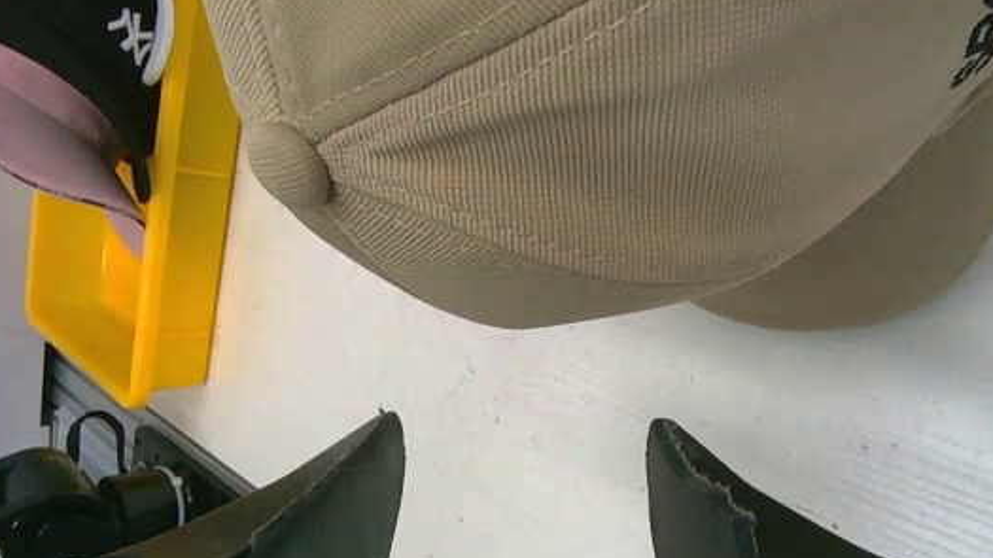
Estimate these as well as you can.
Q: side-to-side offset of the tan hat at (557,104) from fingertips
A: 7 mm right
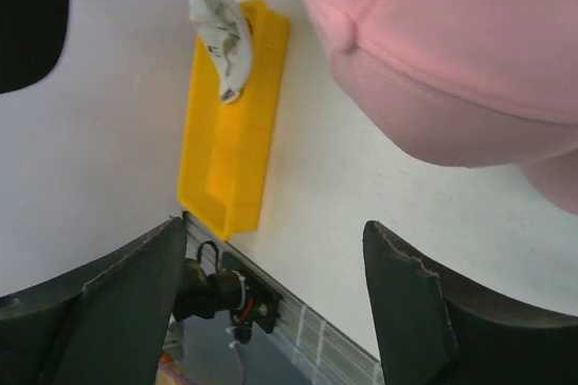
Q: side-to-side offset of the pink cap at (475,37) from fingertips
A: 66 mm right
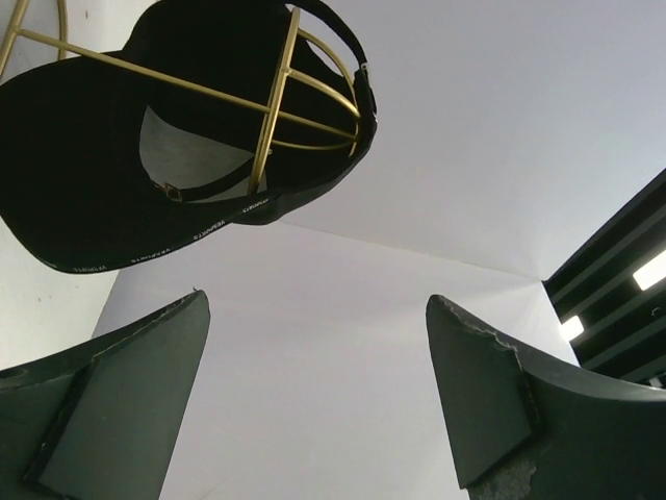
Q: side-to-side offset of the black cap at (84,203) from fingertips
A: 141 mm left
